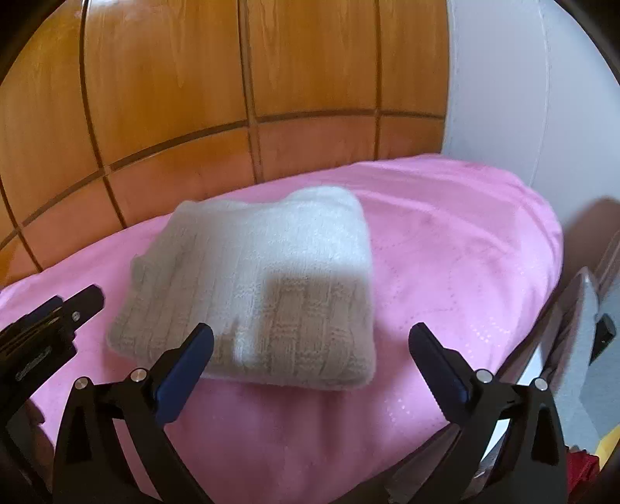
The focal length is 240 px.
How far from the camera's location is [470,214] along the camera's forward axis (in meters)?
0.358

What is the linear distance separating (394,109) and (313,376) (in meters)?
0.759

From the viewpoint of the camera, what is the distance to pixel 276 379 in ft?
0.411

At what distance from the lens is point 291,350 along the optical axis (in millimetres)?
123

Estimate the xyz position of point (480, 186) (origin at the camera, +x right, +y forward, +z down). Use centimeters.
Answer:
(40.7, 45.4, -17.6)

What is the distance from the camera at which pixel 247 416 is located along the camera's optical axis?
149mm

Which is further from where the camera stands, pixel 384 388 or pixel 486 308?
pixel 486 308

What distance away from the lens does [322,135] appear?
1.884ft

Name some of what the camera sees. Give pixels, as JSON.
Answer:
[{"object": "white wall", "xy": [523, 97]}]

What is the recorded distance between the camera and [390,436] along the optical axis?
0.139 metres

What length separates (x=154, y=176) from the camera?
44.0 cm

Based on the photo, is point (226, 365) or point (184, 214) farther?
point (184, 214)

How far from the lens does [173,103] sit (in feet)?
1.207

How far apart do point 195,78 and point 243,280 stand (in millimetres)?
489

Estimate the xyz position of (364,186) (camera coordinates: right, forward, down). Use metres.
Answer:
(0.107, 0.463, -0.148)

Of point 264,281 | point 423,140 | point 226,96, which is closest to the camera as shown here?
point 264,281

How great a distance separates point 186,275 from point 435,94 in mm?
925

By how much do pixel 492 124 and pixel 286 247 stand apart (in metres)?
0.903
